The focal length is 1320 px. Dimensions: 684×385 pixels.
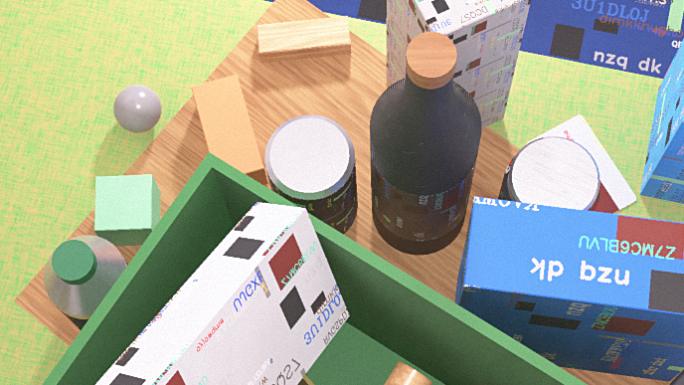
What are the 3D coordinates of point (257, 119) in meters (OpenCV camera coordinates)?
(-0.070, -0.061, 1.103)

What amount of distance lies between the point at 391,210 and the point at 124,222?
214mm

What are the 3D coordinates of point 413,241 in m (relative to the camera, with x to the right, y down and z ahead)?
(0.055, 0.038, 1.026)

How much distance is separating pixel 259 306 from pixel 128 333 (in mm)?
133

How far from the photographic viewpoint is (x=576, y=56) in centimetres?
192.6

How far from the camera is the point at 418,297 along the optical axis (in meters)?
0.833

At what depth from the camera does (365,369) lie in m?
1.030

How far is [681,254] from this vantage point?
845 millimetres

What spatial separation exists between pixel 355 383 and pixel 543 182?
228mm

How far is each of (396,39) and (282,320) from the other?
27.8 centimetres

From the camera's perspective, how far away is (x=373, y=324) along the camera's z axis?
98.8 cm

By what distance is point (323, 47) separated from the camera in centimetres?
110.1

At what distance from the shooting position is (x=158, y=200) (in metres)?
1.071

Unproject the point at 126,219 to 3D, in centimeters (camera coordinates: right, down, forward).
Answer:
(-16.9, 2.1, 103.1)

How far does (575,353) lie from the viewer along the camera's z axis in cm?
97.8

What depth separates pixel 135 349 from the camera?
76.5cm

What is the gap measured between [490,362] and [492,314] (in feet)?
0.145
